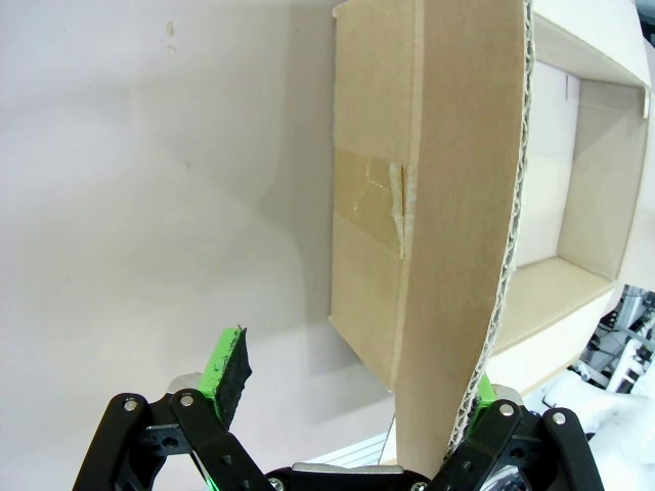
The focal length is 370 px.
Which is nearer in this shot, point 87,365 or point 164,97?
point 164,97

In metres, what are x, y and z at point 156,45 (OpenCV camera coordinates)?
(-0.107, -0.127, 0.189)

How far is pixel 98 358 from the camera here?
0.241m

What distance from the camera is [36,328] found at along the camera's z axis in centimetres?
21.1

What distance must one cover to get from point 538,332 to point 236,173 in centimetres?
28.6

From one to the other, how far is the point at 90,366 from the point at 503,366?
1.114ft

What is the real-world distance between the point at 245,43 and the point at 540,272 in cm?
39.9

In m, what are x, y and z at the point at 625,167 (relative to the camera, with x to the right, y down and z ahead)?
(0.352, -0.099, 0.330)

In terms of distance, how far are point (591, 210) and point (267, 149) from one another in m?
0.401

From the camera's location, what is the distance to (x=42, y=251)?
0.199 m

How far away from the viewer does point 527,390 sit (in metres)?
0.349

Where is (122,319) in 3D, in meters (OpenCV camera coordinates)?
(-0.150, 0.051, 0.240)

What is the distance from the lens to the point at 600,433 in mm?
504

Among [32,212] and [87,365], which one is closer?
[32,212]

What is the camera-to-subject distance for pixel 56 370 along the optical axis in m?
0.227

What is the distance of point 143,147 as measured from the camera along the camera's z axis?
0.687ft

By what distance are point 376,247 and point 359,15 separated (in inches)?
5.38

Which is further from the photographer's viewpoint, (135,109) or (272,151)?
(272,151)

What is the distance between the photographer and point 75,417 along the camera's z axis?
24.5cm

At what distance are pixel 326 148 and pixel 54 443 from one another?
0.356 m

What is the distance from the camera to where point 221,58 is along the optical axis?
0.210 m
